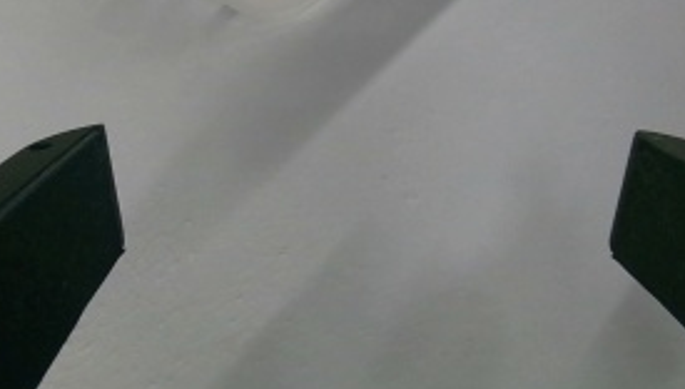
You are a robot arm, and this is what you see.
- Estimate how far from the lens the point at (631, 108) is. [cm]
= 14.7
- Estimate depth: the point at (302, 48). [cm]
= 17.9
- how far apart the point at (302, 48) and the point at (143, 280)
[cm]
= 8.9
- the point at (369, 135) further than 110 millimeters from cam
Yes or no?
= yes
